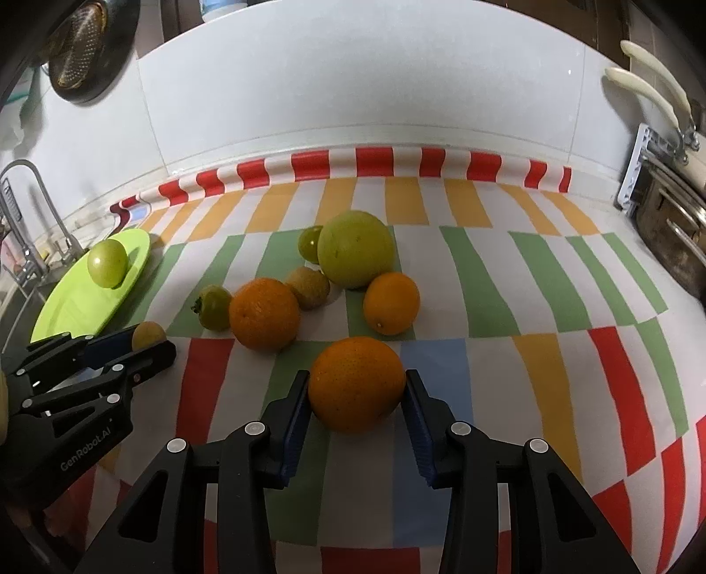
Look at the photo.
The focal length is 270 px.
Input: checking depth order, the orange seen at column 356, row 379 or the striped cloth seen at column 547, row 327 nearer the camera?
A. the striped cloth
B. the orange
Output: B
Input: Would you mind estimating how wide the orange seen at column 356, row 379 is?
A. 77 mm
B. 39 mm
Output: B
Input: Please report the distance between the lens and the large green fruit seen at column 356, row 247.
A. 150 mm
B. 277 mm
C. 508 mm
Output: A
